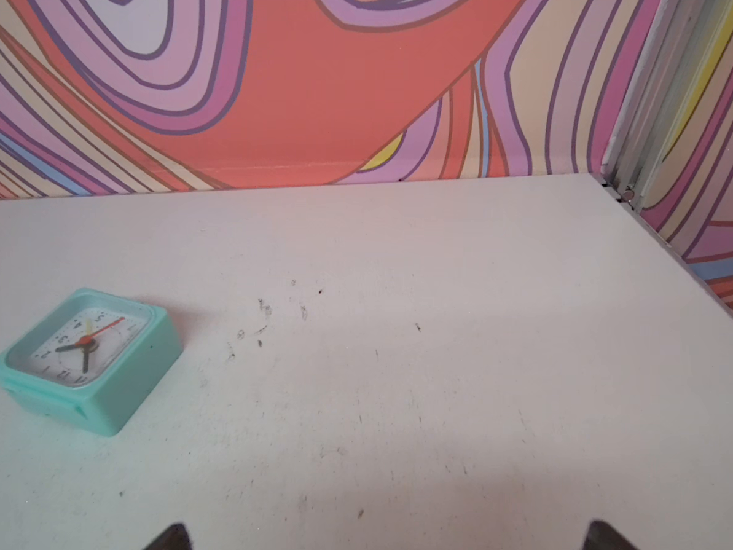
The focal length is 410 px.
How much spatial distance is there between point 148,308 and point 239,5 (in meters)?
0.254

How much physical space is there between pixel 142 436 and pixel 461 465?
157mm

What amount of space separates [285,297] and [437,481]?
151mm

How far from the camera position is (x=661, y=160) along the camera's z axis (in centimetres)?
40.2

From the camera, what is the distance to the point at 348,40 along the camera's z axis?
0.370m

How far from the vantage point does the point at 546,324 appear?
25.5 cm

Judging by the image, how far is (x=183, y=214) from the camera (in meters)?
0.365

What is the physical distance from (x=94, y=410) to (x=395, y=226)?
0.235 m

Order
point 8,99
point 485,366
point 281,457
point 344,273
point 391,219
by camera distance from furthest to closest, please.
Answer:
point 8,99 > point 391,219 > point 344,273 > point 485,366 > point 281,457

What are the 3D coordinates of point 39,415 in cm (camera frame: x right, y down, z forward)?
(-16.9, 6.8, 21.4)

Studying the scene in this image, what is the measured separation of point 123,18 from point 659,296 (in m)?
0.452

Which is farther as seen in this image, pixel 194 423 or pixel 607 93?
pixel 607 93

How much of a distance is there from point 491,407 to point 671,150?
0.338 meters

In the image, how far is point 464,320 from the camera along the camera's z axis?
0.261m

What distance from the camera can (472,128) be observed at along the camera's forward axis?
413mm

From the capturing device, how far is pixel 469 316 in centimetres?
26.2

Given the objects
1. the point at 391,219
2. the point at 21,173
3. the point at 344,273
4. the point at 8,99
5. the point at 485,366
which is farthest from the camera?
the point at 21,173

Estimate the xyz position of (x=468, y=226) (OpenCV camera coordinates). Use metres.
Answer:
(0.085, -0.036, 0.344)

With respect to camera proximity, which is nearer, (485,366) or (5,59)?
(485,366)

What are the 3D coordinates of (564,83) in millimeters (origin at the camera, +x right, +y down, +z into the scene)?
(185, -165, 391)

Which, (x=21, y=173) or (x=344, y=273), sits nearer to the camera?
(x=344, y=273)

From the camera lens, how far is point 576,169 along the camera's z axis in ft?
1.423

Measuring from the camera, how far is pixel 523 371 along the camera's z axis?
22.8 centimetres
